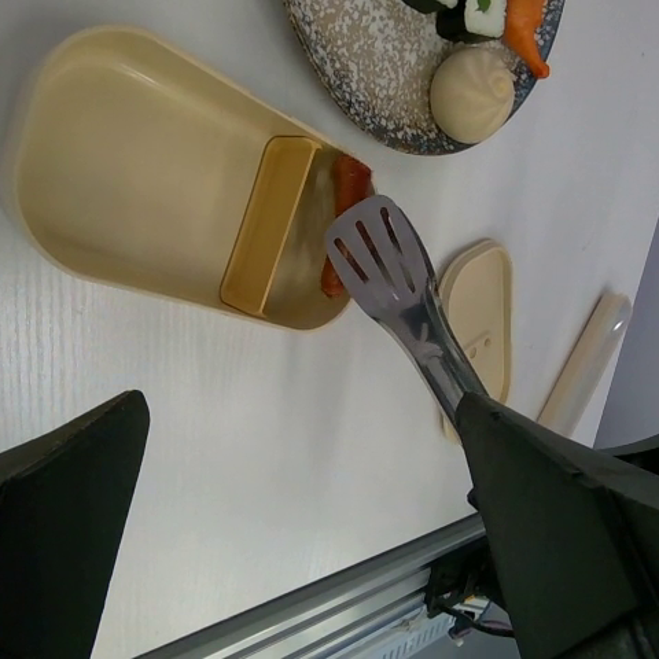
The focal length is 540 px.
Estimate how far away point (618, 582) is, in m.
0.07
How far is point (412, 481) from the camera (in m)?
0.48
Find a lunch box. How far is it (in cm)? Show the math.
Location: (118, 151)
Edges: (159, 294), (214, 72)
Span in the image = √((214 − 159)² + (294 − 72)²) = 229 px
Real span ≈ 10.7 cm
Distance = focal length × real span / span in the image = 540 × 10.7 / 229 = 25.2 cm
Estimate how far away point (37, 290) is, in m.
0.25
